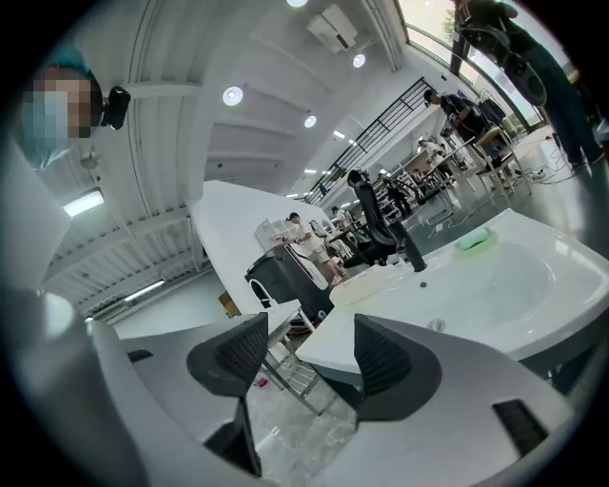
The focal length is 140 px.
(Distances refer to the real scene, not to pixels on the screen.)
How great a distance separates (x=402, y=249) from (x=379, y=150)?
6.108 metres

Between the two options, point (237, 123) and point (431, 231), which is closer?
point (431, 231)

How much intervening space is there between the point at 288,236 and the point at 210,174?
4.884 metres

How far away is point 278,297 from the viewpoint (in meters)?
1.608

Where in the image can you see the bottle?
[473, 239]

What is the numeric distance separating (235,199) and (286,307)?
3085 millimetres

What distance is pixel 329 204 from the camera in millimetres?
6832

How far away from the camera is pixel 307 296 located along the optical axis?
1.618 meters

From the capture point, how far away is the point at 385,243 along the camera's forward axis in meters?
1.139

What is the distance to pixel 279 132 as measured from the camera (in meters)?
5.266

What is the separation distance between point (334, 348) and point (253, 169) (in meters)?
7.708

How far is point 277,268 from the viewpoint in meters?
1.594

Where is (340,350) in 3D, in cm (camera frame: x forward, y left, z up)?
(31.3, -8.2, -26.9)

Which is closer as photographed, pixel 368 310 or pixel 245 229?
pixel 368 310

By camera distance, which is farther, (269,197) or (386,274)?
(269,197)

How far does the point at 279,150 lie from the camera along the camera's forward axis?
621.8cm

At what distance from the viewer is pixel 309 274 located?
1809mm

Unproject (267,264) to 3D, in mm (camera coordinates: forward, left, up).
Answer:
(1622, 463, -233)
